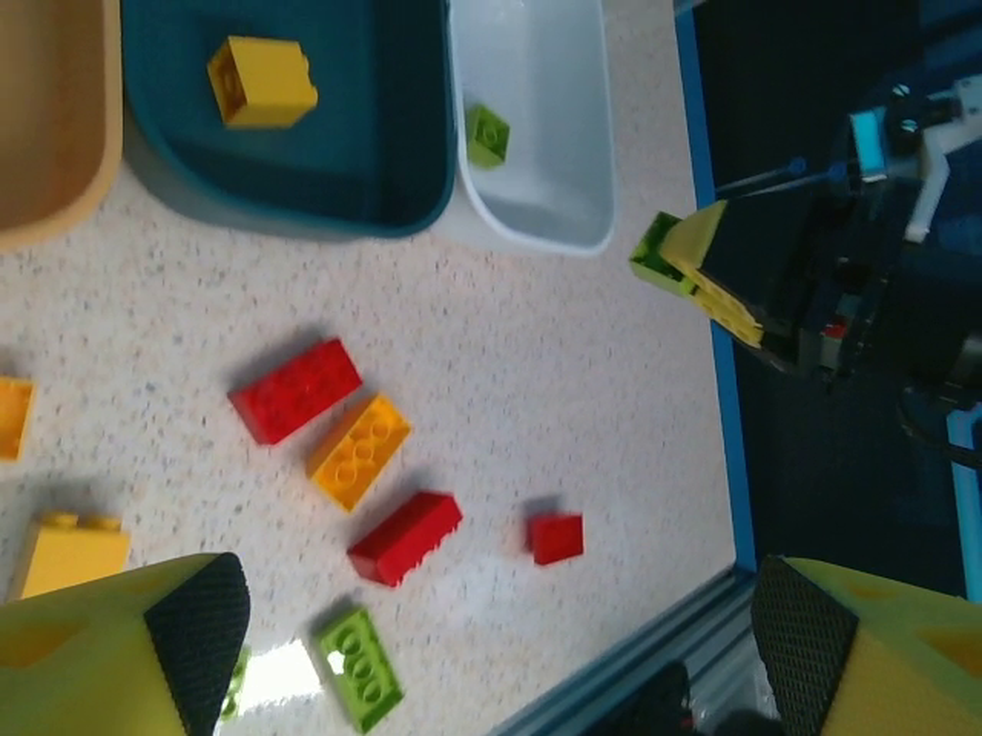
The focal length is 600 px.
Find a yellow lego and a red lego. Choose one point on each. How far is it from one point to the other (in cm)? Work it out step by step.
Yellow lego: at (261, 75), depth: about 29.5 cm
Red lego: at (312, 382), depth: about 31.7 cm
Difference across the image: about 15.5 cm
Depth difference = 31.7 - 29.5 = 2.2 cm
Distance = sqrt(difference across the image^2 + depth difference^2) = sqrt(15.5^2 + 2.2^2) = 15.7 cm
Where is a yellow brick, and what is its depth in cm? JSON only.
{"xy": [66, 552], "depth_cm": 22.7}
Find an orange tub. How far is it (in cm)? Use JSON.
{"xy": [59, 45], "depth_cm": 25.6}
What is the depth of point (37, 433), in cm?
24.9
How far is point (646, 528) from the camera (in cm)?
55.7
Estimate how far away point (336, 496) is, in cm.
32.1
